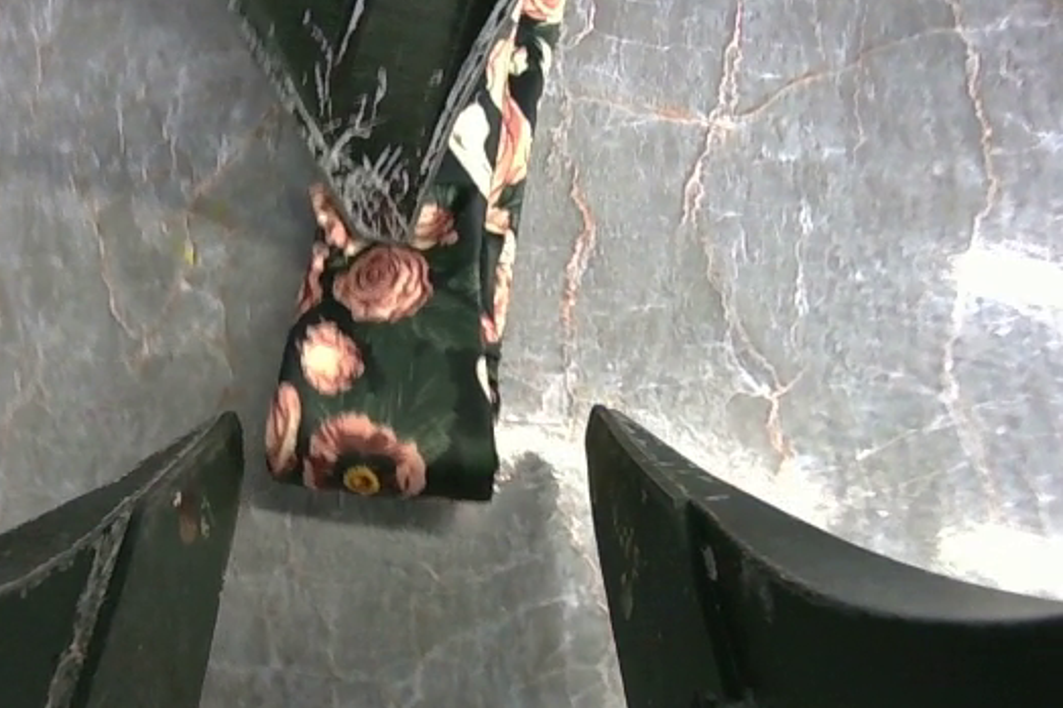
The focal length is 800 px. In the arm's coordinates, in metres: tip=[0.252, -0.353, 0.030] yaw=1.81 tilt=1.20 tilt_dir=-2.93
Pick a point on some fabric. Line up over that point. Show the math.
Fabric: pixel (383, 409)
Going straight down, the gripper lands at: (415, 432)
Gap right in the image ~ -0.007 m
Gap up in the image ~ 0.001 m
Image right, in the arm's axes = (cos(yaw), sin(yaw)) = (cos(1.81), sin(1.81)) = (-0.237, 0.972)
Image up, in the arm's axes = (-sin(yaw), cos(yaw)) = (-0.972, -0.237)
Move = gap right * image right + gap up * image up = -0.007 * (-0.237, 0.972) + 0.001 * (-0.972, -0.237) = (0.001, -0.007) m
Goal = tip + move = (0.252, -0.353) + (0.001, -0.007) = (0.253, -0.360) m
Distance to move = sqrt(0.001**2 + (-0.007)**2) = 0.007 m
Lined up already (within 0.02 m)? 0.007 < 0.02, so yes
